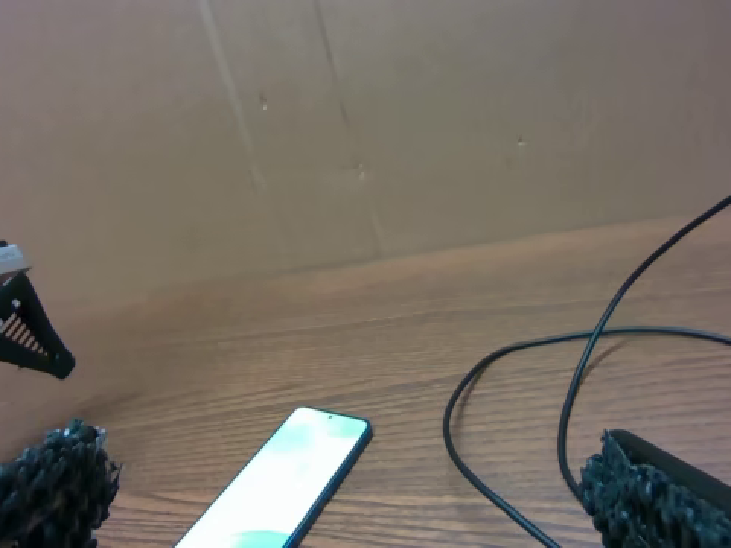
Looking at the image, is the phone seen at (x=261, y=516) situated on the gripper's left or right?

left

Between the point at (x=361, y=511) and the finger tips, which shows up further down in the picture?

the point at (x=361, y=511)

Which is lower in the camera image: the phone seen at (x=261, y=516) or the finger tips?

the phone seen at (x=261, y=516)

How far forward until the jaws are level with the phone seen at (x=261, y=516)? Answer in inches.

5.9 inches

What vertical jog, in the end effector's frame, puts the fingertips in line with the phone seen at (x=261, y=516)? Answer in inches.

down: 8.0 inches

